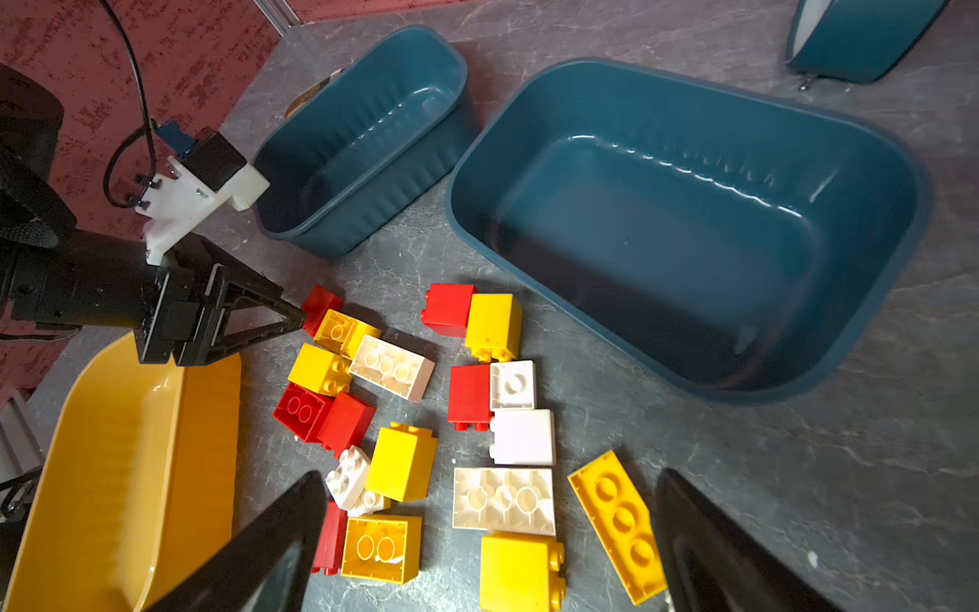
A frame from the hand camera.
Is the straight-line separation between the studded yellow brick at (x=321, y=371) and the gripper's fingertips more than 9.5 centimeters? yes
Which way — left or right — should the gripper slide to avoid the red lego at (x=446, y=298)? right
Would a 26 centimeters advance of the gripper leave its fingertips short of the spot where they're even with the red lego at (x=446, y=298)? no
